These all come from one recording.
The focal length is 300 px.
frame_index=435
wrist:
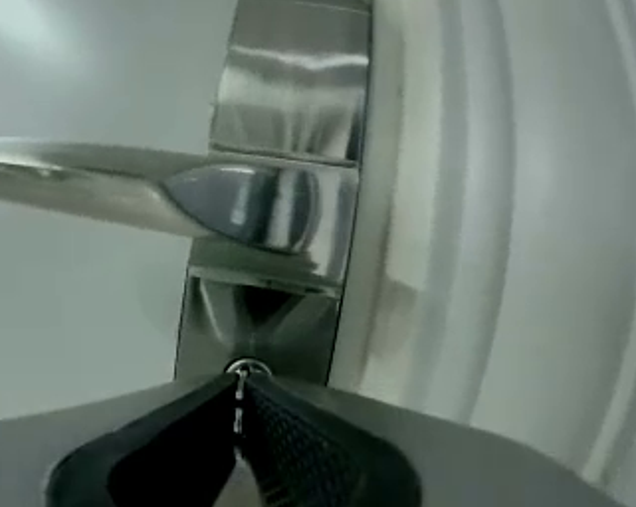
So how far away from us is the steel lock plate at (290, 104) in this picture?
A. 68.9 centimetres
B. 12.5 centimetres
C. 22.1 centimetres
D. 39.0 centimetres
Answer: B. 12.5 centimetres
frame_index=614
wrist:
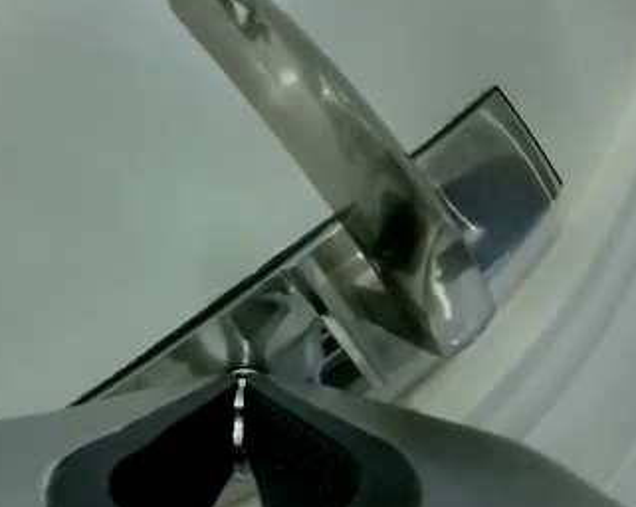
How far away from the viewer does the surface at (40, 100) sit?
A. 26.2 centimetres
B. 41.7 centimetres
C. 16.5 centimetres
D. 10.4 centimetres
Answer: D. 10.4 centimetres
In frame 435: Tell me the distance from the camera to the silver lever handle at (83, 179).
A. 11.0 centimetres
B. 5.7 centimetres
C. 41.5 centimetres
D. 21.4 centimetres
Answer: B. 5.7 centimetres
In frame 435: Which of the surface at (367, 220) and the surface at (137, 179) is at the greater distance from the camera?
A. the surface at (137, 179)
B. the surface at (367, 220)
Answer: B. the surface at (367, 220)
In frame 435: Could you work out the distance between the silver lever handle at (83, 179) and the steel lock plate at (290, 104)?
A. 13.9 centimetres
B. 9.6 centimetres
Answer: B. 9.6 centimetres
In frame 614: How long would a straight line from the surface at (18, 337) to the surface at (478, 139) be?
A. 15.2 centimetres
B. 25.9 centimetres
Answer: B. 25.9 centimetres
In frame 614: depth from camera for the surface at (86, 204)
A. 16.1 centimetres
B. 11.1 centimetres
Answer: B. 11.1 centimetres
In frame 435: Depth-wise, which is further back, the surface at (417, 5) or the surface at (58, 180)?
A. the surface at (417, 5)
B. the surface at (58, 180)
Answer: A. the surface at (417, 5)
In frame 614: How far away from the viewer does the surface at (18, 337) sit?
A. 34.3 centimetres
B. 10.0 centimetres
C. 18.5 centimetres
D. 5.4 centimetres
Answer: B. 10.0 centimetres
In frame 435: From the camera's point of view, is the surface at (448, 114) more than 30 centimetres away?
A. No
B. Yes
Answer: A. No
